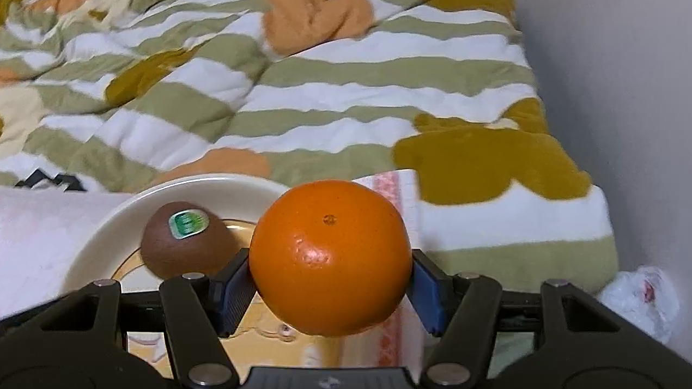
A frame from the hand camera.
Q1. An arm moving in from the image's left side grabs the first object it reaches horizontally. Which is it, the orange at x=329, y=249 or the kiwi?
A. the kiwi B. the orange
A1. A

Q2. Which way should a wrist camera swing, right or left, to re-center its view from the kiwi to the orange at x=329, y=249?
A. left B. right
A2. B

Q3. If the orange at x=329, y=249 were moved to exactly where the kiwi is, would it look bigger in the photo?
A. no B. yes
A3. A

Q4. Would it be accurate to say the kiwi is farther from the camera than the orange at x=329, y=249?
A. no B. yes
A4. B

